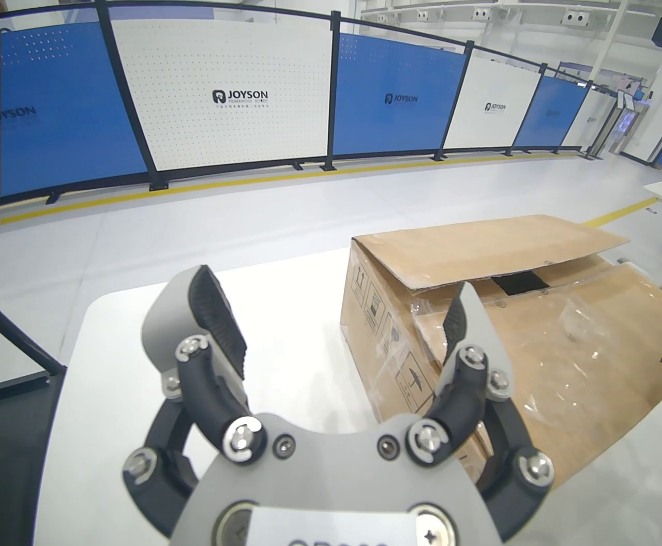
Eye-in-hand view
- Which has the larger depth value, the surface at (539, 338) or the surface at (551, 39)?
= surface at (551, 39)
- Which has the larger depth value, the surface at (536, 82) or the surface at (440, 72)?
= surface at (536, 82)
- Which has the larger depth value, the surface at (83, 241) or the surface at (66, 319)?
= surface at (83, 241)
- what depth is the surface at (272, 240) at
Give it in feet.
= 5.0
- How far does the surface at (551, 39) sit from the surface at (83, 241) in feet?
= 22.0
- Measure how far the surface at (440, 72) and the surface at (536, 82) are from each other. Give it in feet.
= 5.0
